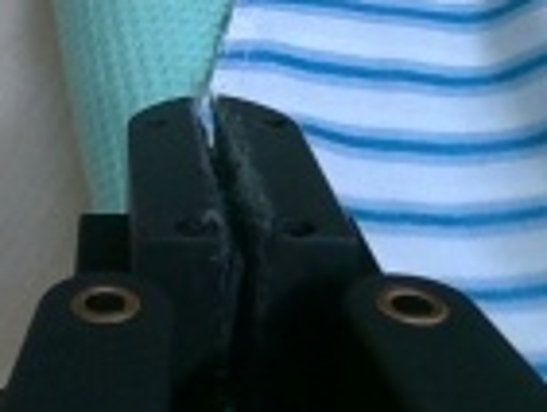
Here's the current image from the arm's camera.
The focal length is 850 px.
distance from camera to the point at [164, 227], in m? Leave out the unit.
0.080
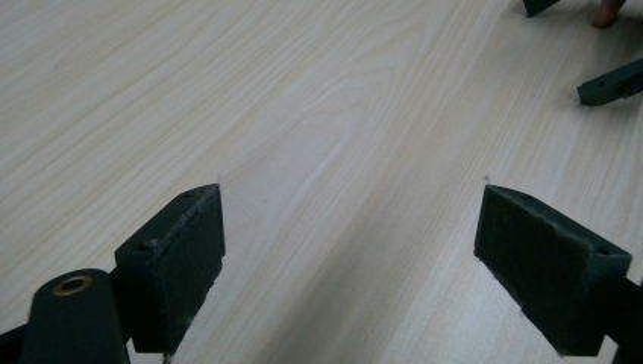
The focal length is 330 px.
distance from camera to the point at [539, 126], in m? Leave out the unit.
0.214
